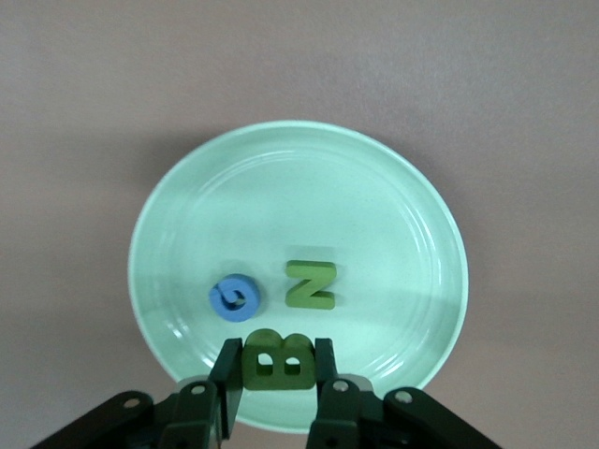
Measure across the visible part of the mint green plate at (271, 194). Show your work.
Physical size ≈ 18.9 cm
Opposite edges: (132, 242), (466, 268)
Size in the image = √((466 - 132)² + (268 - 242)²) = 335 px
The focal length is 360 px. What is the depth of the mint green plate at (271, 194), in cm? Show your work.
Distance from the camera = focal length × physical size / size in the image = 360 × 18.9 / 335 = 20.3 cm
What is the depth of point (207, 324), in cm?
24.4
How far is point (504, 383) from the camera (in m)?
0.244
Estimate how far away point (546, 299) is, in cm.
22.6
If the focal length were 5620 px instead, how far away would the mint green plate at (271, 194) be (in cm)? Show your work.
Distance from the camera = focal length × physical size / size in the image = 5620 × 18.9 / 335 = 317.1 cm
